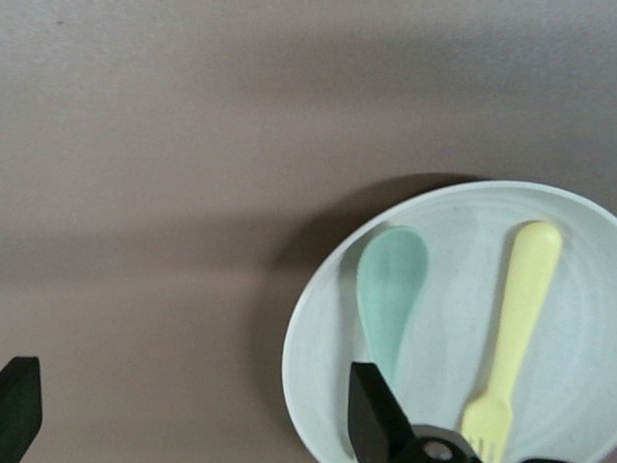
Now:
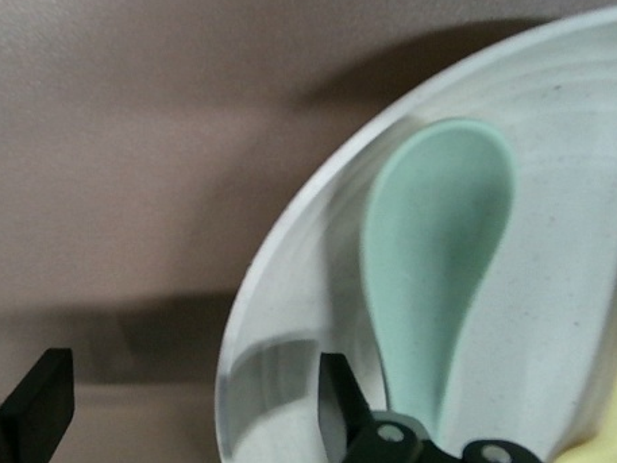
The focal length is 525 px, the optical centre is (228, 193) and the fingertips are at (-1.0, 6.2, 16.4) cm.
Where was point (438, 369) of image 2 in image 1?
[396, 347]
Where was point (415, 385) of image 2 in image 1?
[382, 353]
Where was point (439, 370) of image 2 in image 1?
[397, 348]
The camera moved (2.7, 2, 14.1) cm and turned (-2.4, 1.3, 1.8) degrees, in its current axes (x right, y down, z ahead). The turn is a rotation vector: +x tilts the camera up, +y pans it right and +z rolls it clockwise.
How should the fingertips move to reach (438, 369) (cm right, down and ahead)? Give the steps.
Same point in image 1: (396, 347)
Lens distortion: small
Corrected for the turn = (396, 347) rotated by (2.4, -1.3, -1.8) degrees = (386, 317)
Disparity in x = 386 - 438 = -52 px
Pixels from centre = 386 - 228 = 158 px
Depth = (focal length * move right - pixels from centre * move ahead) / disparity = (525 * 2.7 - 158 * 14.1) / (-52) = (1417.5 - 2227.8) / (-52) = -810.3 / (-52) = 15.6 cm
Right of the camera = (x - centre x) * depth / focal length = (438 - 228) * 15.6 / 525 = 6.2 cm
Down from the camera = (y - centre y) * depth / focal length = (369 - 193) * 15.6 / 525 = 5.2 cm
From the fingertips = (right, down, depth) - fingertips = (6.2, 5.2, 15.6) - (-1.0, 6.2, 16.4) = (7.2, -1.0, -0.8) cm
Between the fingers? no
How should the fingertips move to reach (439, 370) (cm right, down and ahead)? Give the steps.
Same point in image 1: (397, 348)
Lens distortion: small
Corrected for the turn = (397, 348) rotated by (2.4, -1.3, -1.8) degrees = (386, 318)
Disparity in x = 386 - 439 = -53 px
Pixels from centre = 386 - 228 = 158 px
Depth = (focal length * move right - pixels from centre * move ahead) / disparity = (525 * 2.7 - 158 * 14.1) / (-53) = (1417.5 - 2227.8) / (-53) = -810.3 / (-53) = 15.3 cm
Right of the camera = (x - centre x) * depth / focal length = (439 - 228) * 15.3 / 525 = 6.1 cm
Down from the camera = (y - centre y) * depth / focal length = (370 - 193) * 15.3 / 525 = 5.2 cm
From the fingertips = (right, down, depth) - fingertips = (6.1, 5.2, 15.3) - (-1.0, 6.2, 16.4) = (7.1, -1.0, -1.1) cm
Between the fingers? no
